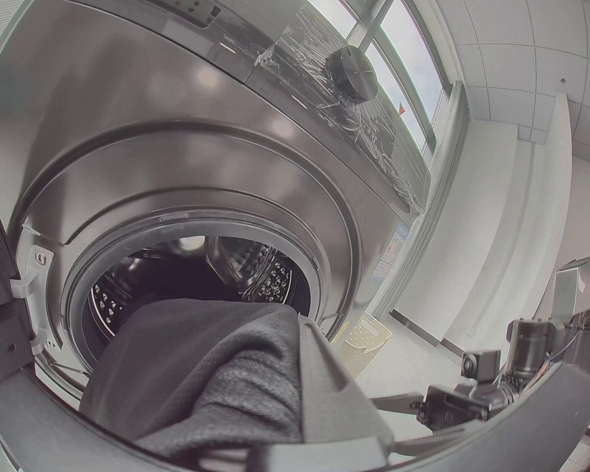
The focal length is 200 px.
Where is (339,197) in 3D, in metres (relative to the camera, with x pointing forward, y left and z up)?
(0.220, -0.051, 0.044)

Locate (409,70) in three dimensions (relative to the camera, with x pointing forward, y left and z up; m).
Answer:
(1.092, -0.920, 1.267)

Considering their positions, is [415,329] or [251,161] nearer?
[251,161]

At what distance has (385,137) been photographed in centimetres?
21.8

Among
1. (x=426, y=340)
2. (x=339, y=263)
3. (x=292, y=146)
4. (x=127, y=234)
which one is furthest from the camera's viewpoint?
(x=426, y=340)

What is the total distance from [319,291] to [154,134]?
0.263 meters

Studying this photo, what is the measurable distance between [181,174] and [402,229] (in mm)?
361

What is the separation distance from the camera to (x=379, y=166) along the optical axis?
227 millimetres

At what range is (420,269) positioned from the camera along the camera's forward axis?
1.859m

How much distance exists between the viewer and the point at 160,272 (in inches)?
16.24

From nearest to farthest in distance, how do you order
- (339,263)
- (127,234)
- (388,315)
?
(127,234)
(339,263)
(388,315)

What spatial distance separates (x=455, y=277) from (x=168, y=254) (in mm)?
2216

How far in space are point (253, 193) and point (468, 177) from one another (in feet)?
7.747

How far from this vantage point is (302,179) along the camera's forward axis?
18.9 cm

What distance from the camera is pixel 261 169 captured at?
0.539 feet

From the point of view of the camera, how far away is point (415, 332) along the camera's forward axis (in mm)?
1775

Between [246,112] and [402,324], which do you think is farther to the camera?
[402,324]

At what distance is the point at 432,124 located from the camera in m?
1.528

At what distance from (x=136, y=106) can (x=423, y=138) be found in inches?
83.76

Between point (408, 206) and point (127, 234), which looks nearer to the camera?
point (127, 234)

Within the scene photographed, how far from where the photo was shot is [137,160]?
10.9 centimetres

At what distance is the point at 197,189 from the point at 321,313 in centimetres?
26.5

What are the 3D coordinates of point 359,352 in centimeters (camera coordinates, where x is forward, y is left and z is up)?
(59.5, -21.3, -38.9)
